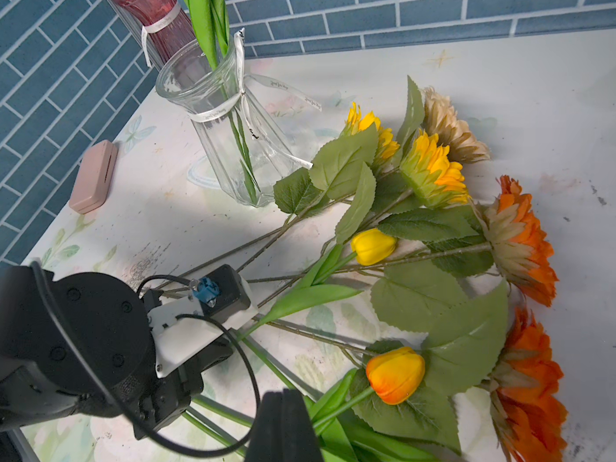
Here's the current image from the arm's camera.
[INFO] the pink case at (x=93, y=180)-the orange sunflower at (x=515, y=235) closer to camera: the orange sunflower
